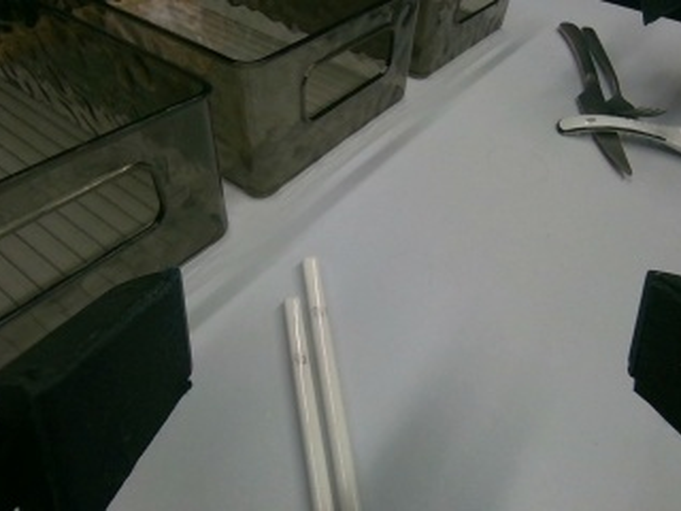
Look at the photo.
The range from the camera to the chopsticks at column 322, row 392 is 18.6 centimetres.
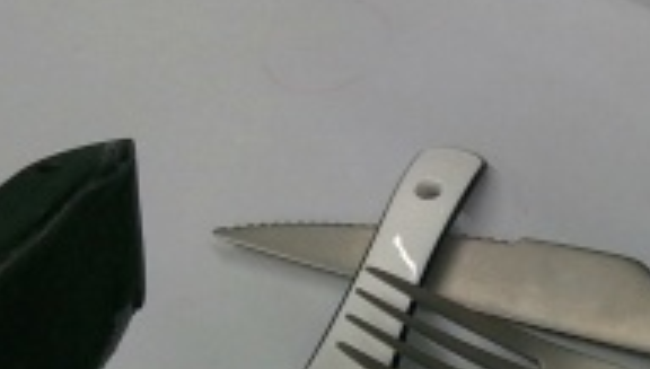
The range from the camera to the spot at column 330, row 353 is 14.7 centimetres.
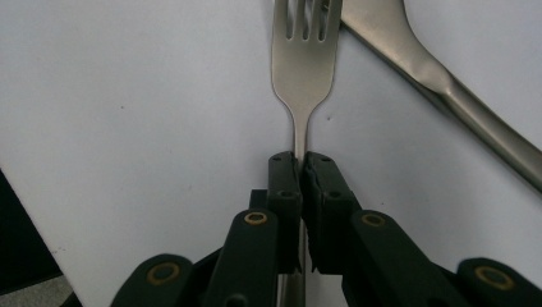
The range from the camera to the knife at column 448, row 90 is 10.4 centimetres.
